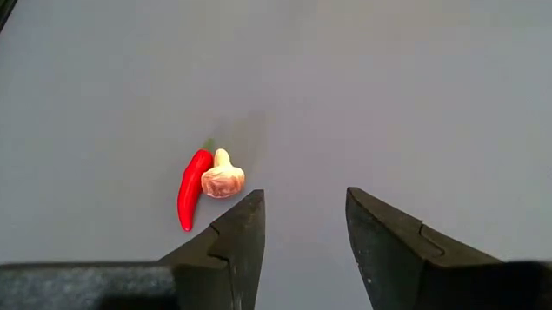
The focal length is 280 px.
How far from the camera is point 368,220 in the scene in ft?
0.27

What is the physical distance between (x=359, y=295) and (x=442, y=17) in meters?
0.23

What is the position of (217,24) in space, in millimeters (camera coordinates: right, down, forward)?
(-55, -124, 267)

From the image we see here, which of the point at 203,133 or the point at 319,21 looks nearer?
the point at 203,133

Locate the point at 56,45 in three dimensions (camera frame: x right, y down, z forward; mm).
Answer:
(-225, -112, 285)

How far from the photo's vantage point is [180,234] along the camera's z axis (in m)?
0.19

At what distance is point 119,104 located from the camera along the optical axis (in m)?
0.24

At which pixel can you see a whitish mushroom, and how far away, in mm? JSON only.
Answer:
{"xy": [223, 180], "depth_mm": 178}

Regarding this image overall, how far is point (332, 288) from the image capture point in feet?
0.54

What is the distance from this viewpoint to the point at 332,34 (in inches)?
9.60

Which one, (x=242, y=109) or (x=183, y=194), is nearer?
(x=183, y=194)

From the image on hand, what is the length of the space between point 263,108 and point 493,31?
7.64 inches

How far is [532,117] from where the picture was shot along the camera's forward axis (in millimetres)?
192

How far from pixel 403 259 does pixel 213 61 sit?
0.748ft

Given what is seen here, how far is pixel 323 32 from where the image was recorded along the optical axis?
0.807 feet

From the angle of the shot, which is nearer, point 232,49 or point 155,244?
point 155,244

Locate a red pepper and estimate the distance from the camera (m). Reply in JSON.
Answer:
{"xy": [192, 189], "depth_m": 0.185}

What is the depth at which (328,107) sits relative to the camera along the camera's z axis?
0.21m
